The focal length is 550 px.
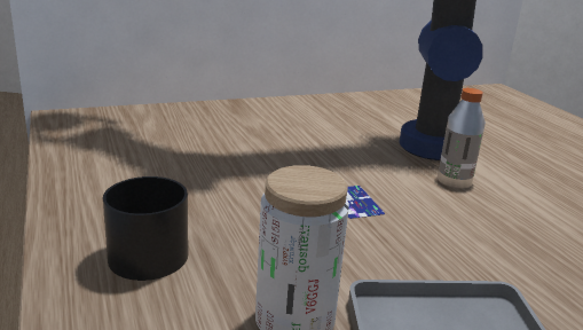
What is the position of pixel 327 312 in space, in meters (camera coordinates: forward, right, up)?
(0.502, 0.033, -0.134)

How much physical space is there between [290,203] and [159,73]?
69.6 cm

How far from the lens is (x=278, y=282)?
1.579 feet

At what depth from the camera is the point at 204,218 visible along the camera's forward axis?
2.321 feet

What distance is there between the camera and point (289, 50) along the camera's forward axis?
1.143m

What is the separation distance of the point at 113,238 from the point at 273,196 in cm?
20.9

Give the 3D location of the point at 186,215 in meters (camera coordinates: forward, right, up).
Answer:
(0.599, -0.113, -0.055)

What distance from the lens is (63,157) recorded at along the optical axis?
2.761ft

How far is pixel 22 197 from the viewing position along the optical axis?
2433mm

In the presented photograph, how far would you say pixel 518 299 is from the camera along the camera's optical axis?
0.569m

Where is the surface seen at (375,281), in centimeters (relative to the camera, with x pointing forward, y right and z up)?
(57.7, 8.8, -12.3)

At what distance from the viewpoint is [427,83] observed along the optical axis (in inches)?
35.55

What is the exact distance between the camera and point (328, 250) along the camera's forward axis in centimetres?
46.9

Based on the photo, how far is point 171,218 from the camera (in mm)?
572
